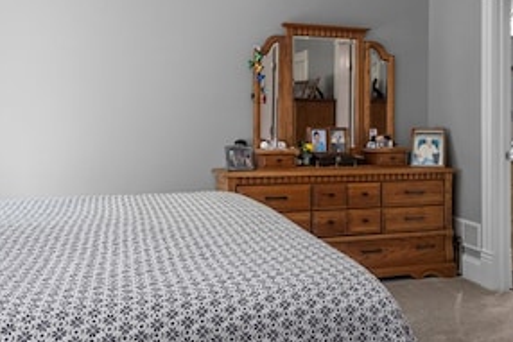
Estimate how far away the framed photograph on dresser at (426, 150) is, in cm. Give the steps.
Edge pixels: (428, 128), (428, 166)
Physical size ≈ 29.3 cm
Size in the image = 166 - 128 = 38 px
Focal length ≈ 540 px
Depth = focal length · physical size / size in the image = 540 · 29.3 / 38 = 416.4 cm
